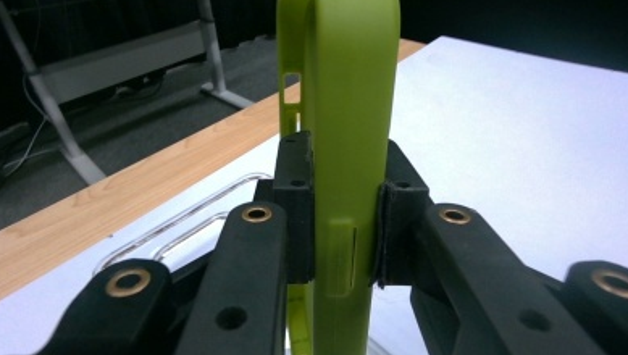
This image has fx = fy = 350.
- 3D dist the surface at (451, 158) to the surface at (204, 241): 0.24 m
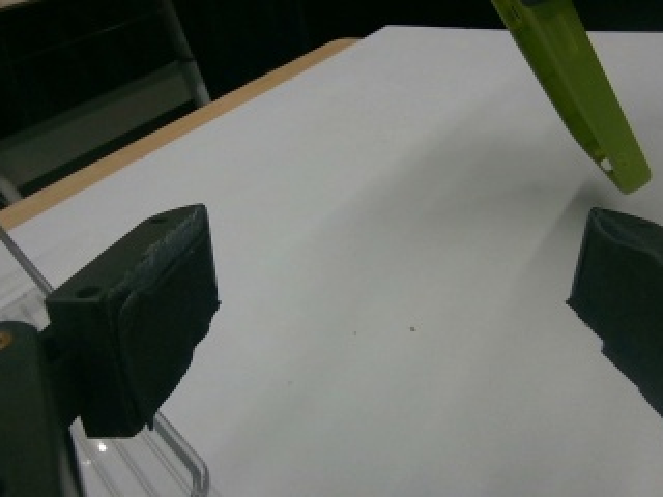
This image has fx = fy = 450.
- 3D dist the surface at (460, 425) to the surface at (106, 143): 1.83 m
